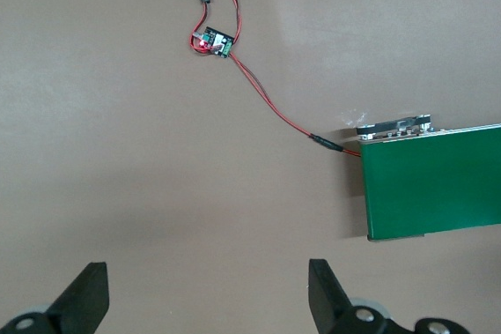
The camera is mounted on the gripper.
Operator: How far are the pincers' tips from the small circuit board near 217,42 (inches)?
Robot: 17.2 inches
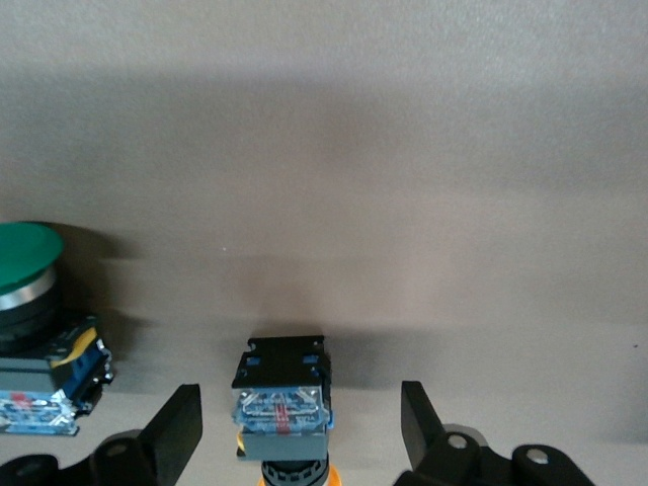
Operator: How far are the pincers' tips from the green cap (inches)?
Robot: 4.5 inches
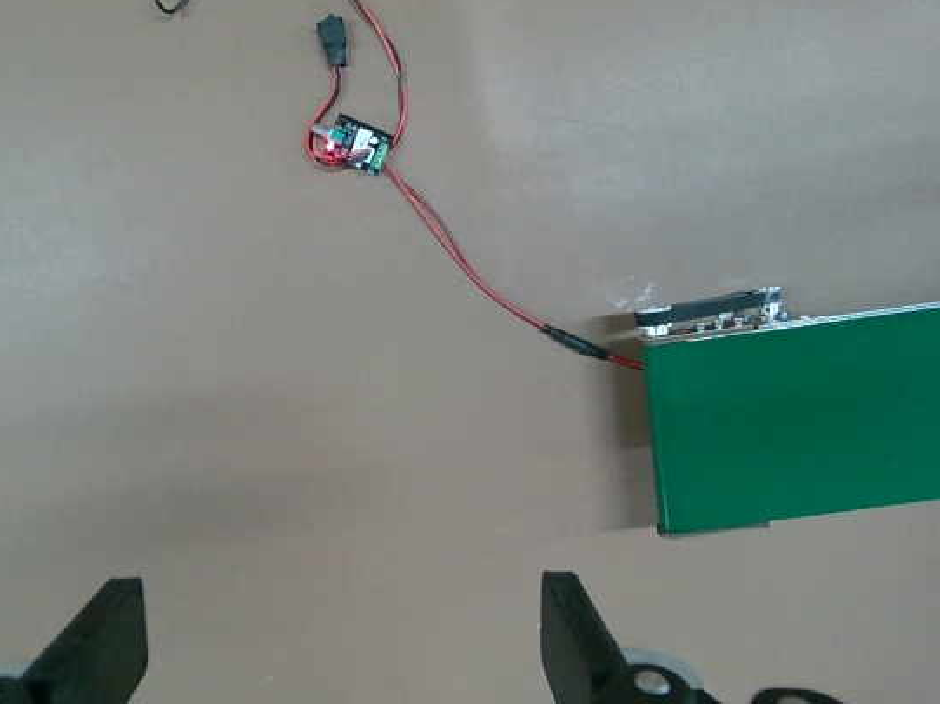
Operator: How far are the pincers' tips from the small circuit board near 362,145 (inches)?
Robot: 17.2 inches
